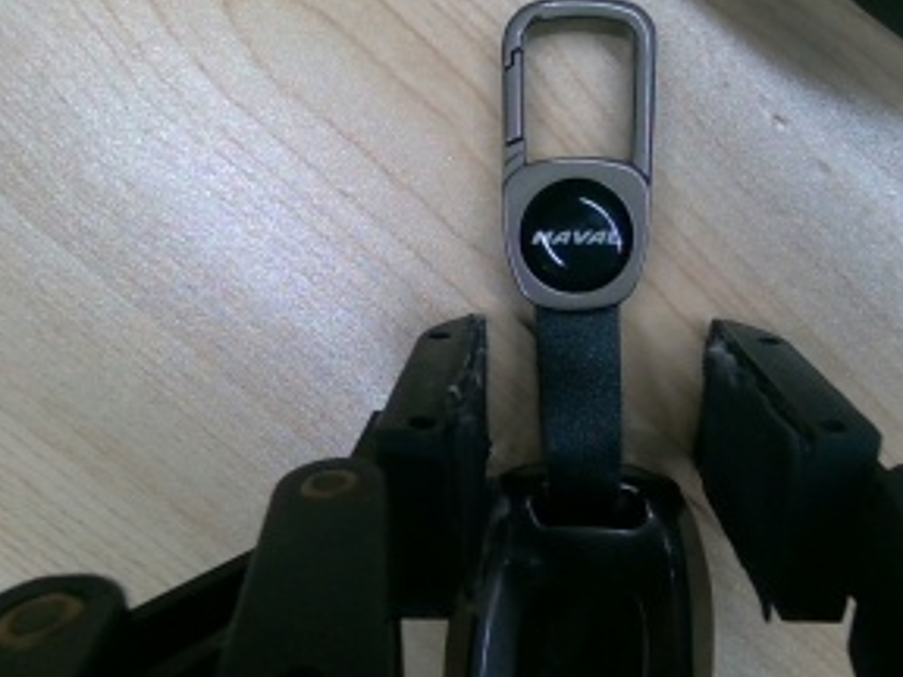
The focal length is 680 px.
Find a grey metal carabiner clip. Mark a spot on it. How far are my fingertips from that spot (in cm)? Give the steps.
Where the fingertips would meet: pixel (595, 390), depth ≈ 11.2 cm
Grey metal carabiner clip: pixel (578, 199), depth ≈ 7.9 cm
Ahead = object depth − fingertip depth = 7.9 − 11.2 = -3.3 cm
Right of the fingertips ≈ -0.5 cm
Down from the fingertips ≈ -2.4 cm
Straight-line distance = √(ahead² + right² + down²) = √((-3.3)² + (-0.5)² + (-2.4)²) = 4.1 cm
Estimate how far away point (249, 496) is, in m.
0.11
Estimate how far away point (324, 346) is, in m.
0.11
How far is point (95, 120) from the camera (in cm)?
10.1
